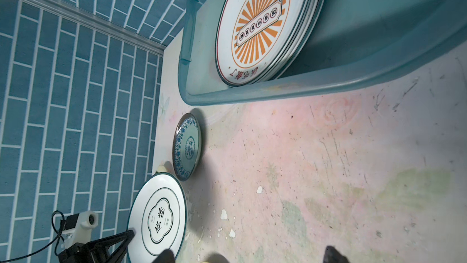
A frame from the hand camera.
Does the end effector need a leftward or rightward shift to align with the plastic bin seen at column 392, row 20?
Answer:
The answer is right.
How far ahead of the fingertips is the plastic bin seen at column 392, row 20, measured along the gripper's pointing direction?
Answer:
Roughly 0.137 meters ahead of the tips.
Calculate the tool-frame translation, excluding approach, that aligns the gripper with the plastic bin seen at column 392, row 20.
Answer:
Move the gripper 0.132 meters to the right and 0.108 meters up.
